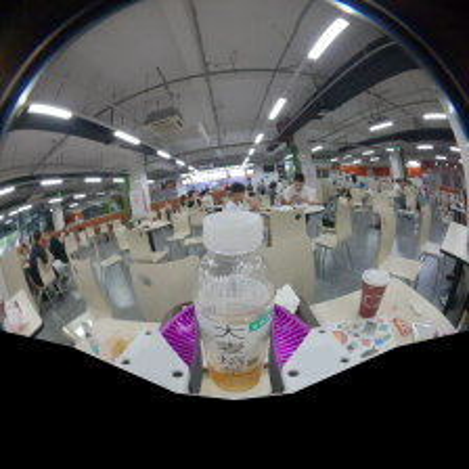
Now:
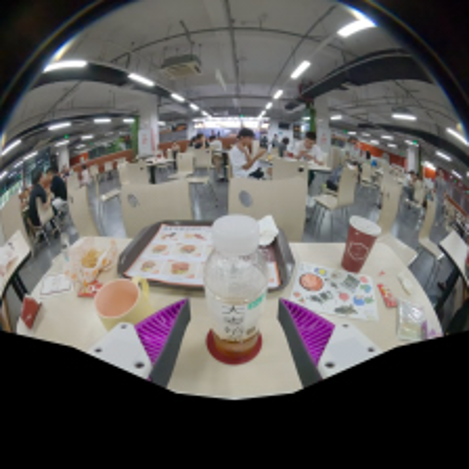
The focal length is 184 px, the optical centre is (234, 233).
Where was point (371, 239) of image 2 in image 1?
[383, 288]
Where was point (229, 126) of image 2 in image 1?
[216, 178]
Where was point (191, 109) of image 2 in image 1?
[178, 165]
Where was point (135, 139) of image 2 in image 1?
[126, 199]
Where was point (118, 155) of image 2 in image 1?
[112, 217]
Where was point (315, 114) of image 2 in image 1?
[296, 151]
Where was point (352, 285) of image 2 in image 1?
[372, 329]
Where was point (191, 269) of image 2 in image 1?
hidden
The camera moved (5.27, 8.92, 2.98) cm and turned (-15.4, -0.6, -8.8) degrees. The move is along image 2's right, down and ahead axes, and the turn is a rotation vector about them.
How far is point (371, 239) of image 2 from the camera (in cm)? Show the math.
In image 1: (383, 288)
Lens distortion: too large to triangulate
Depth ≈ 32.5 cm
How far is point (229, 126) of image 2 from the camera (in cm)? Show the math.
In image 1: (216, 178)
Lens distortion: too large to triangulate
Depth ≈ 689.3 cm
